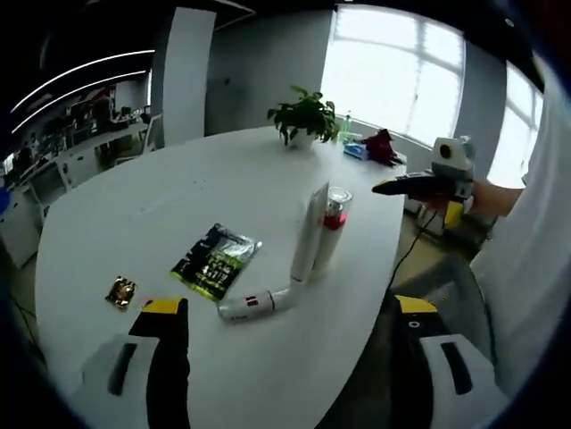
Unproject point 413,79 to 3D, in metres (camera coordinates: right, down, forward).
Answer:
(1.464, -1.586, 1.413)

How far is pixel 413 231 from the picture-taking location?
1.82 m

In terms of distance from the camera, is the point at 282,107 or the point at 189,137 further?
the point at 189,137

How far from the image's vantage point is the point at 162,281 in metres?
0.27

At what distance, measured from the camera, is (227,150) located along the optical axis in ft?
2.85

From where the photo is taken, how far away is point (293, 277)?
0.29m

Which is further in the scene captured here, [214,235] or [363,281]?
[214,235]

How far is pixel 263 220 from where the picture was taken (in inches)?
17.93

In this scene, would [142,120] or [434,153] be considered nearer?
[434,153]

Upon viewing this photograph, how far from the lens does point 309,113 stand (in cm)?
85.9

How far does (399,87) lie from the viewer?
5.174 ft

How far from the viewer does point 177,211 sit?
438 mm

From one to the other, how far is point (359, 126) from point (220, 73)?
265.0 cm

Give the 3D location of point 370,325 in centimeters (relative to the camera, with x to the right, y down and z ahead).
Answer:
(13.7, 18.7, 25.5)

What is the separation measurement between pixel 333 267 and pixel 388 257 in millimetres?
151

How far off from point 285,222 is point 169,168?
56.3cm

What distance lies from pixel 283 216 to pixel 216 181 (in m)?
0.28

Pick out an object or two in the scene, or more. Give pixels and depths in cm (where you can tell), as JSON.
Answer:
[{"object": "small white bottle", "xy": [254, 303], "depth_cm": 24.8}, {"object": "spray bottle", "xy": [330, 225], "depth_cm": 26.3}, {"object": "potted plant", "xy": [304, 114], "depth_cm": 86.6}, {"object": "white tube", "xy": [306, 234], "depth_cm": 23.1}, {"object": "small gold packet", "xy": [119, 291]}, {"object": "dark green packet", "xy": [214, 261], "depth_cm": 32.8}]
